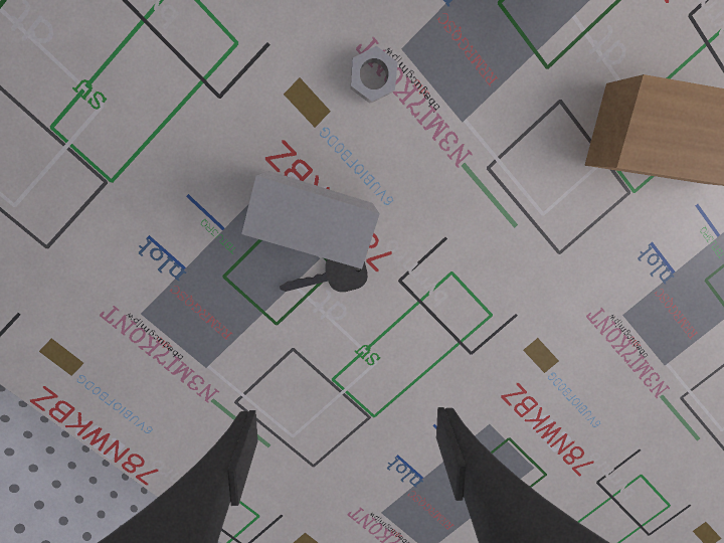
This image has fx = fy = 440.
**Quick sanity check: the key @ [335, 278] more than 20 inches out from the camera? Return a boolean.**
False

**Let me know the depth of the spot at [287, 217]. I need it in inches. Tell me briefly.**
Roughly 9.4 inches.

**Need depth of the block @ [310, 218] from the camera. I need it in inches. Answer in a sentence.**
It's about 9.4 inches away.

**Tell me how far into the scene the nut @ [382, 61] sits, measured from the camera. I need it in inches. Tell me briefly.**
About 10.0 inches.

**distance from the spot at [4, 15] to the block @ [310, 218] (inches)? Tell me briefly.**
About 8.1 inches apart.

